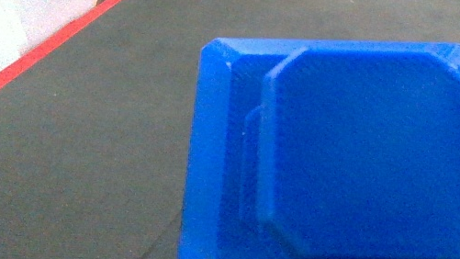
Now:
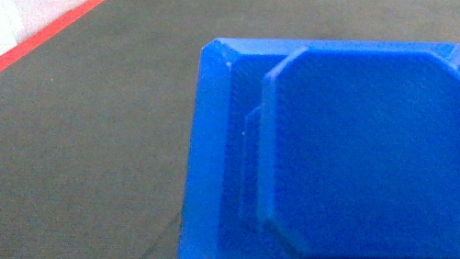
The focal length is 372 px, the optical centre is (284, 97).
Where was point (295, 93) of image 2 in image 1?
moved
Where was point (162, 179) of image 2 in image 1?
[164, 200]
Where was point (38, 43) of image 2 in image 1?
[41, 55]
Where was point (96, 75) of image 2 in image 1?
[99, 89]
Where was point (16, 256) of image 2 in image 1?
out of view
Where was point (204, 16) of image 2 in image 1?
[207, 27]
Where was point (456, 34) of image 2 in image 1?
out of view
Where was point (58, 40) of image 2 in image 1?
[61, 52]
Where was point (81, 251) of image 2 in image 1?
out of view
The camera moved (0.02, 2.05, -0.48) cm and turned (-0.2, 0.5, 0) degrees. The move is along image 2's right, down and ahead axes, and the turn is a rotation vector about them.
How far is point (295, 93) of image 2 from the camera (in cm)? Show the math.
Match in image 1: it moved, so can't triangulate
Estimated depth: about 6.5 cm
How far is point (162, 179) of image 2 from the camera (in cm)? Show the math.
Match in image 1: (164, 200)
Lens distortion: small
With the camera's turn undone = (164, 200) rotated by (0.2, -0.5, 0) degrees = (161, 199)
Disparity in y = 199 - 179 = 20 px
Pixels from centre = 199 - 97 = 102 px
Depth = (focal length * move down - pixels from centre * move ahead) / disparity = (372 * 2.05 - 102 * (-0.48)) / 20 = (762.6 - (-48.96)) / 20 = 811.56 / 20 = 40.6 cm
